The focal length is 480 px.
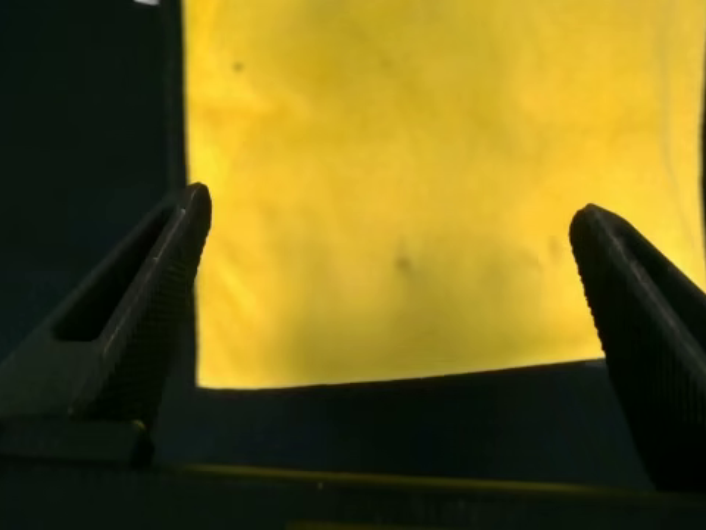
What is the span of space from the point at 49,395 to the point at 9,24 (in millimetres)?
216

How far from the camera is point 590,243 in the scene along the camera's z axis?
0.379 feet

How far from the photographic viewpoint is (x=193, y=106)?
8.70 inches

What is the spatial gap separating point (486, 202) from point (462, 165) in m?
0.02

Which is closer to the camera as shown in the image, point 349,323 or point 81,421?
point 81,421

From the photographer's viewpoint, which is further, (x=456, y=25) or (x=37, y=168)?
(x=456, y=25)

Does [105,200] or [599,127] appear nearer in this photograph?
[105,200]

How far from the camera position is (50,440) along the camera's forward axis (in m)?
0.06

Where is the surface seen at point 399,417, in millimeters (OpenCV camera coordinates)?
(24, 79, 249)

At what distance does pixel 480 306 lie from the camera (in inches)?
9.84

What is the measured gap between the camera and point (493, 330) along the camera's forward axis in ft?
0.83

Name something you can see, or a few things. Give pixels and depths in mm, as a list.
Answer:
- towel (439, 177): 244 mm

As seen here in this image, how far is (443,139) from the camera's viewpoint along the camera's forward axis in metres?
0.24

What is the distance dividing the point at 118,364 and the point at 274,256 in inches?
6.12

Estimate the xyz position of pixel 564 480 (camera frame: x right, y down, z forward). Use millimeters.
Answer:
(119, 122, 270)

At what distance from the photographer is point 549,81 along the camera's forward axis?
0.824 ft

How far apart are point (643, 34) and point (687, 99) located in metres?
0.04

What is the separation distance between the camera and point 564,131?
255mm
